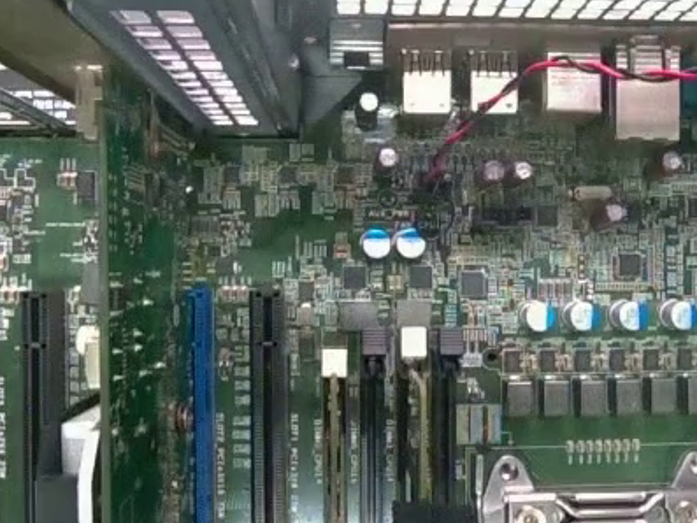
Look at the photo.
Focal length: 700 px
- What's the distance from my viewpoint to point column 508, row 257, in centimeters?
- 19.8cm from the camera.
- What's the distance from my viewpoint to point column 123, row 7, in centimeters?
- 10.1cm from the camera.
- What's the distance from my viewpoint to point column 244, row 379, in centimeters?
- 19.7cm from the camera.
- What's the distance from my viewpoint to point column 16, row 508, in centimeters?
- 19.7cm from the camera.
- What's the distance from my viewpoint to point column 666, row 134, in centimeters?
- 16.8cm from the camera.
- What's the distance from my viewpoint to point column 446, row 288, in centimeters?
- 19.8cm from the camera.
